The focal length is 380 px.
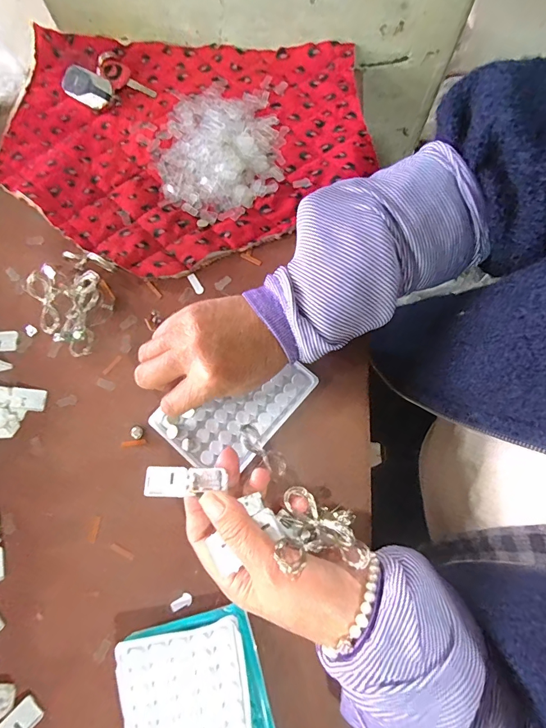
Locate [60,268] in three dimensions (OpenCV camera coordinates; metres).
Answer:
(-0.215, -0.096, 0.385)

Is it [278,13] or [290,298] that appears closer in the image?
[290,298]

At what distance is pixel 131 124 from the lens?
0.426 meters

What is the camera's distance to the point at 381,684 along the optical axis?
0.216 metres

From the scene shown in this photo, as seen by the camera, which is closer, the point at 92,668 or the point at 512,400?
the point at 512,400

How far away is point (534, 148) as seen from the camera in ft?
0.770

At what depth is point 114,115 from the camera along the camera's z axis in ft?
1.409

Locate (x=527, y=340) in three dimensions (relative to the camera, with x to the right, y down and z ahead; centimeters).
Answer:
(15.5, -1.5, 23.3)

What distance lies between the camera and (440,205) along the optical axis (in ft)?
0.903

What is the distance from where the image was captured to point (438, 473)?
40.5cm

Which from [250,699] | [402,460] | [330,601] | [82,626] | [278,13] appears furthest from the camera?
[402,460]

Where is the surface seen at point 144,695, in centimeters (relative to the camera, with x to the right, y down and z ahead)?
(-9.3, 24.1, 27.8)

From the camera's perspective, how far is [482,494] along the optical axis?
310mm

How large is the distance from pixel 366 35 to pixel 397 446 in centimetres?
52.4

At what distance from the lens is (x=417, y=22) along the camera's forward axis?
1.341ft

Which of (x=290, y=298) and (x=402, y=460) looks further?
(x=402, y=460)

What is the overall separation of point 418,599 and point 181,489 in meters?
0.167

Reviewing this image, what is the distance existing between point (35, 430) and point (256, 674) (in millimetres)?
276

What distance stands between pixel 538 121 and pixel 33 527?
18.97 inches

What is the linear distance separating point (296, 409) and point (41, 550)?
0.249 meters

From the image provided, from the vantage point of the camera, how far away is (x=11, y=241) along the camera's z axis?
0.404 metres

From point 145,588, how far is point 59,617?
74 millimetres

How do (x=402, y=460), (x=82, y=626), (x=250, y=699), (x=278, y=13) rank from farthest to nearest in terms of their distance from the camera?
(x=402, y=460) > (x=278, y=13) > (x=82, y=626) > (x=250, y=699)
